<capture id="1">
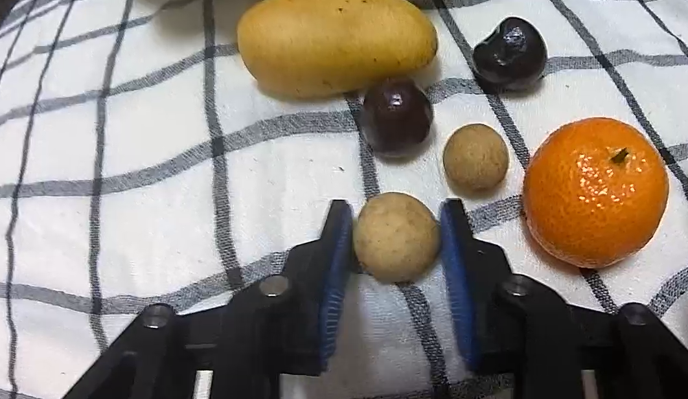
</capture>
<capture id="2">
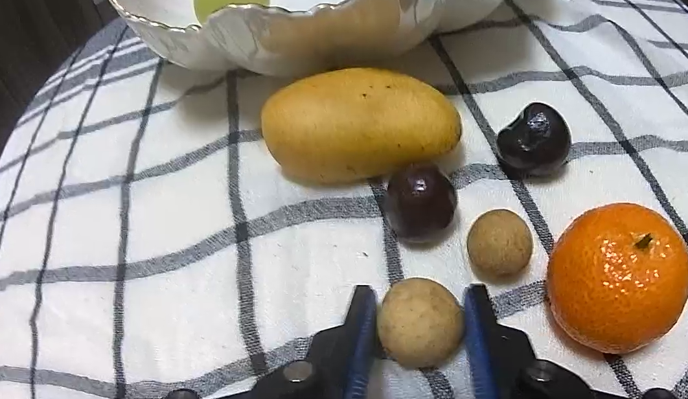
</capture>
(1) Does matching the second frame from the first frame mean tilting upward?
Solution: yes
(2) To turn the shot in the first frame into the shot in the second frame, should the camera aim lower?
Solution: no
